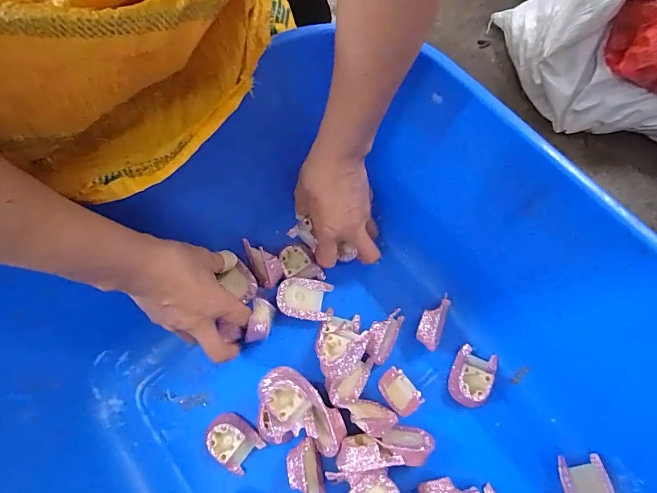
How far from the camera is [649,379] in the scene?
0.955 ft

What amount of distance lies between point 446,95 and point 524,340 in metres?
0.236

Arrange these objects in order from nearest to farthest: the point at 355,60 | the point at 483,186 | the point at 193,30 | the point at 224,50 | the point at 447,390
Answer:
1. the point at 193,30
2. the point at 355,60
3. the point at 224,50
4. the point at 483,186
5. the point at 447,390

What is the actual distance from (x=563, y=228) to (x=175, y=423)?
401mm

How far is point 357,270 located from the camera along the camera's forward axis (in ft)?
1.401

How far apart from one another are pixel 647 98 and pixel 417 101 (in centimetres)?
81.7

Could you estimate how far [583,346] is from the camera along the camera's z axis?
32.1cm

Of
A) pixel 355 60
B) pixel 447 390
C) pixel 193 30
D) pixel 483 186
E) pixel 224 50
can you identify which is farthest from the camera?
pixel 447 390

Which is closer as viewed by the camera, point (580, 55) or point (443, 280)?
point (443, 280)

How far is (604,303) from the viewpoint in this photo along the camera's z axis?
0.292m

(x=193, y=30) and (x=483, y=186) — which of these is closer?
(x=193, y=30)

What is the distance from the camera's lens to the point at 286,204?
1.360 feet

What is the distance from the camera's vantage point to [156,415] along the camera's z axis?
39.6 centimetres

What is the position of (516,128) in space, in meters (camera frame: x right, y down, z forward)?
(0.140, -0.087, 0.278)

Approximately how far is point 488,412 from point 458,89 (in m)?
0.303

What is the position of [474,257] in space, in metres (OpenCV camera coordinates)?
(0.143, 0.011, 0.366)

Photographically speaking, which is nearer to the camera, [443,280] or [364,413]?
[364,413]

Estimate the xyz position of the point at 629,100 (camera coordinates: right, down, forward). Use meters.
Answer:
(0.669, -0.323, 0.818)

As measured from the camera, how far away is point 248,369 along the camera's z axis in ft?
1.325

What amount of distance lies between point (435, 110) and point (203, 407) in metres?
0.361

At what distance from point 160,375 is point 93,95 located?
282mm

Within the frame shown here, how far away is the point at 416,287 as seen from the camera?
405mm

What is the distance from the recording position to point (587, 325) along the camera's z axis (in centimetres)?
31.1
